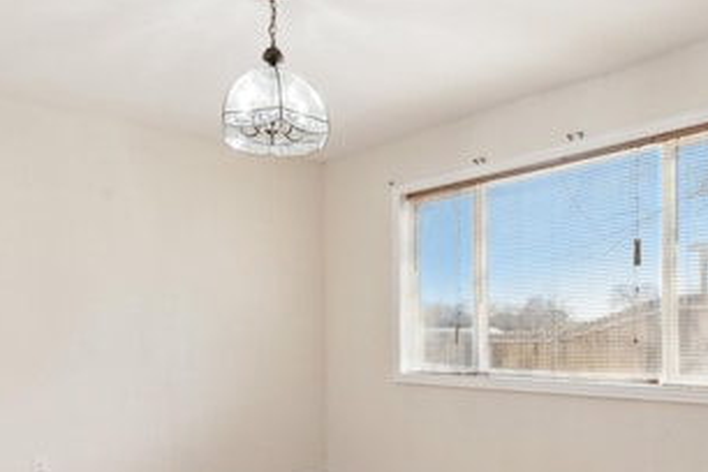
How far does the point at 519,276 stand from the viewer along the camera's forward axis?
168 inches

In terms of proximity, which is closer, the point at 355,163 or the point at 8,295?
the point at 8,295

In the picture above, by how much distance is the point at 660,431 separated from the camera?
3.27 meters

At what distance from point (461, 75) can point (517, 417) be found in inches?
77.4

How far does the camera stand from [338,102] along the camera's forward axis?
4358mm

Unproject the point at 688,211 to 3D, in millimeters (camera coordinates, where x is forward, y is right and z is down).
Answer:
(3378, 1631, -114)

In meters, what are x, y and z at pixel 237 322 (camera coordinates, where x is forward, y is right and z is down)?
(5.22, -0.85, 0.65)

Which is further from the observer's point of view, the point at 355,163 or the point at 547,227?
the point at 355,163

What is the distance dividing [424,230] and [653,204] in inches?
70.7

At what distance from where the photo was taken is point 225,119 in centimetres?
275

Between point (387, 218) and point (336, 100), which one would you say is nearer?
point (336, 100)

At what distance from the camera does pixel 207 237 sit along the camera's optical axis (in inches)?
203

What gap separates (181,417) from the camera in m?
4.86

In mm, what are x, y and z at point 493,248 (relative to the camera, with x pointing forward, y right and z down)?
(4477, 899, 90)

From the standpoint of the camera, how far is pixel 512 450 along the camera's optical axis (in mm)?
4025

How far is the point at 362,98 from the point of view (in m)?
4.28

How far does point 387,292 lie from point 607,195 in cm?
184

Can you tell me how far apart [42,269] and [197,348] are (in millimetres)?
1128

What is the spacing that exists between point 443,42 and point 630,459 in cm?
225

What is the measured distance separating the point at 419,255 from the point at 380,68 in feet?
5.28

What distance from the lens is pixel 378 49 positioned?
141 inches
